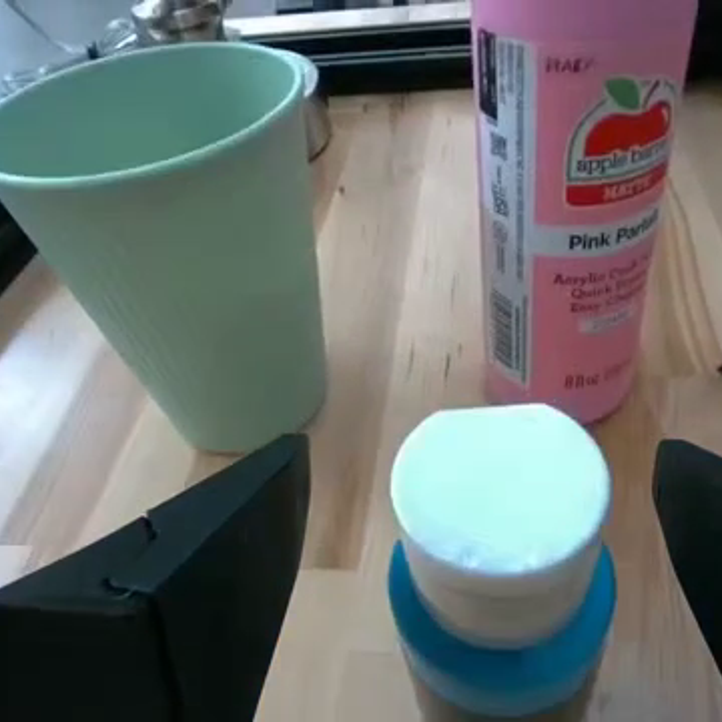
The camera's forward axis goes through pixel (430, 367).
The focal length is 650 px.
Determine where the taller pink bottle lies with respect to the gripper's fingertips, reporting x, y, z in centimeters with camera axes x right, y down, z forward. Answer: 2.0, -8.1, 2.1
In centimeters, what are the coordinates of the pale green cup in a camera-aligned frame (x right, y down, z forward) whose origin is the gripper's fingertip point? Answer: -7.4, -4.6, 3.9
